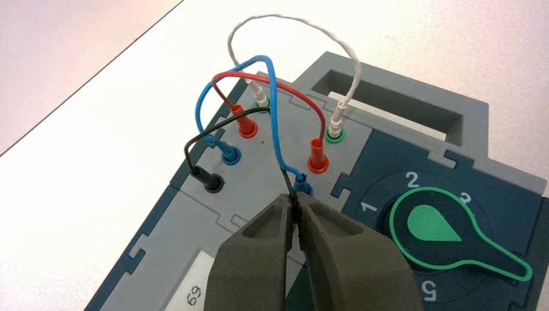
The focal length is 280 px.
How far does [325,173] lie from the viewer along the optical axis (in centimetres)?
18.2

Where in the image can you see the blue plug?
[302, 188]

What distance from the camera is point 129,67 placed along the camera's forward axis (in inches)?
14.58

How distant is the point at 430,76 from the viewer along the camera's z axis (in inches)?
11.41

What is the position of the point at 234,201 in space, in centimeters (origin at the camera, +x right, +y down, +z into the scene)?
(-2.6, 3.0, 18.6)

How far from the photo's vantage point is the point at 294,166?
0.188 meters

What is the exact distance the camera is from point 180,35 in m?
0.375

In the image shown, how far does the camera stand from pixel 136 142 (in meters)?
0.323

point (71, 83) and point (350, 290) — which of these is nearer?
point (350, 290)

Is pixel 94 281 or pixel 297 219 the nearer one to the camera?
pixel 297 219

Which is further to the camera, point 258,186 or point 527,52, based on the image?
point 527,52

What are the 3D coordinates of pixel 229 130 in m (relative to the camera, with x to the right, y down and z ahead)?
(-0.032, -0.019, 0.206)

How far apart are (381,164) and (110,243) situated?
0.887 feet

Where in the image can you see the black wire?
(195, 138)

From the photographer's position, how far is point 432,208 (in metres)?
0.143

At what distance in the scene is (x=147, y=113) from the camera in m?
0.336

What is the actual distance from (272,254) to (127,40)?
0.407m

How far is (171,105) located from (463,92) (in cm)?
31.6

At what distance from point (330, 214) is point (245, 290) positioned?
0.159 ft
